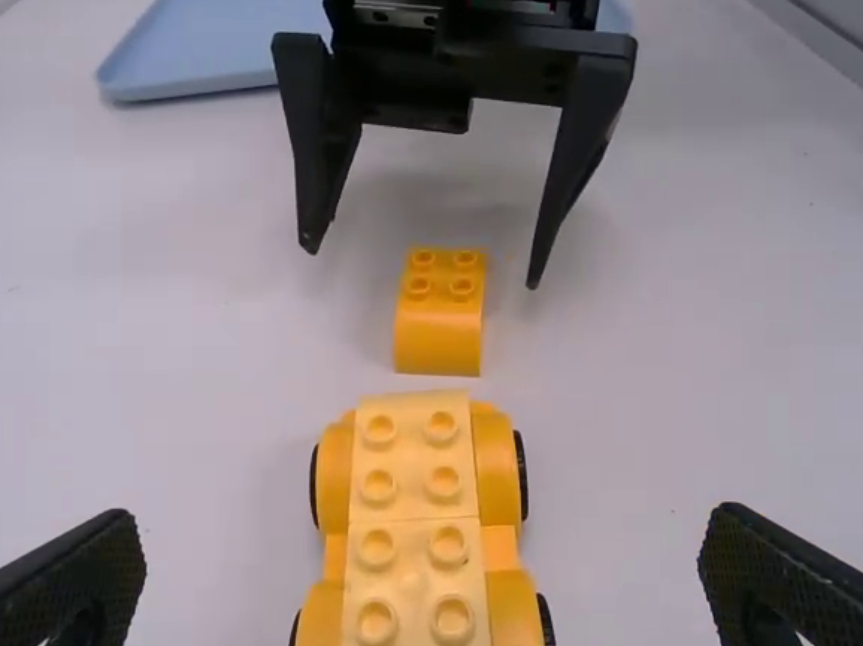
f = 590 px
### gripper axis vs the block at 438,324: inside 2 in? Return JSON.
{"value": true}

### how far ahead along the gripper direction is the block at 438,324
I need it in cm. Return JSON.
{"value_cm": 12.0}

